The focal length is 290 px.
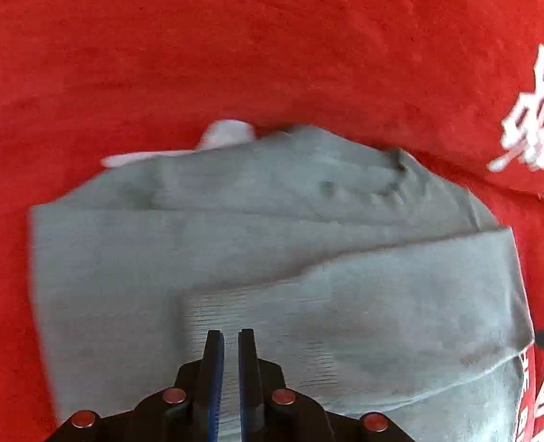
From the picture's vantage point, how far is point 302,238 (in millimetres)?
197

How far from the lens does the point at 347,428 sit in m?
0.07

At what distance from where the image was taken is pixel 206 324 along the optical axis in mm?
150

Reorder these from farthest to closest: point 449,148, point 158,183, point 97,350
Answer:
point 449,148 > point 158,183 > point 97,350

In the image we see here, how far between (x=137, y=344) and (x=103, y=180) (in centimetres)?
10.9

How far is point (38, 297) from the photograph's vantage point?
0.13 meters

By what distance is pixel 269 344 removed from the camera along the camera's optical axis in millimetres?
160

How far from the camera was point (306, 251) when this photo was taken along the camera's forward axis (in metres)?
0.19

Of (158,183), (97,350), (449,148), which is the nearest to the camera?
(97,350)

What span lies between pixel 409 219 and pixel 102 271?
24.4 centimetres

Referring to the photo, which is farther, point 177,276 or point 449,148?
point 449,148

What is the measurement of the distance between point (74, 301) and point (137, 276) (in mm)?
41

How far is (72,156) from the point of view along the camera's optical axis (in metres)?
0.19

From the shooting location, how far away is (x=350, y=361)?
0.17 m

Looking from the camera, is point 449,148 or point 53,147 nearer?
point 53,147

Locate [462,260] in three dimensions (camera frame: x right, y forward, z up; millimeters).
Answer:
(193, 252, -31)

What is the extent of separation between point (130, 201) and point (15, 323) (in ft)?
0.38

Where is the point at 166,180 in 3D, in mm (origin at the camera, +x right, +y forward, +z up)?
(-68, 185, 28)

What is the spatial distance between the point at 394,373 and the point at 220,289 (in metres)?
0.14

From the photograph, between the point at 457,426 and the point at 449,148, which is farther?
the point at 449,148

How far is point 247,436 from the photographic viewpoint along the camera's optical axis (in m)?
0.07

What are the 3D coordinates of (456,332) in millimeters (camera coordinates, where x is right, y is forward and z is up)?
(170, 215, -90)

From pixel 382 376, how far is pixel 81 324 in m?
0.20
